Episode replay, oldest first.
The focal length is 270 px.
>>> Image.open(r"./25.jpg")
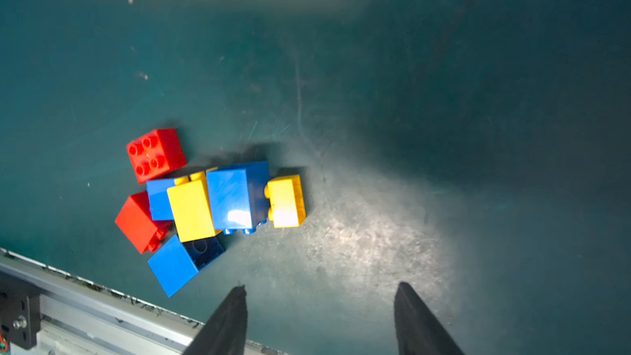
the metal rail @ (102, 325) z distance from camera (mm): 278
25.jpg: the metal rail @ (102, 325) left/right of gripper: left
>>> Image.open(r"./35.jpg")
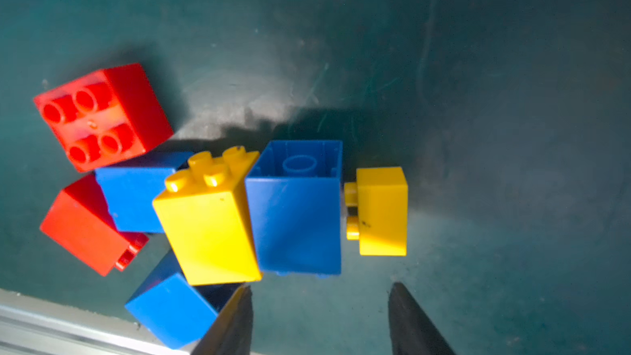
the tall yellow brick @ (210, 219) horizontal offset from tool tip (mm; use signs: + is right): -37
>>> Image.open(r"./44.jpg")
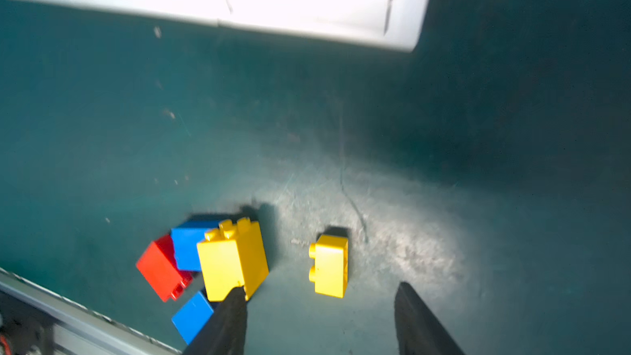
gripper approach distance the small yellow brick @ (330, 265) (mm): 63
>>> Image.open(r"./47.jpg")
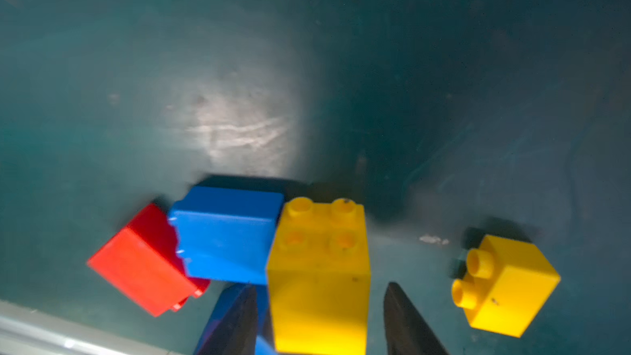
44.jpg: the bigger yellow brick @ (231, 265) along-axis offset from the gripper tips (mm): 67
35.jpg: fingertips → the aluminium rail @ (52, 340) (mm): 224
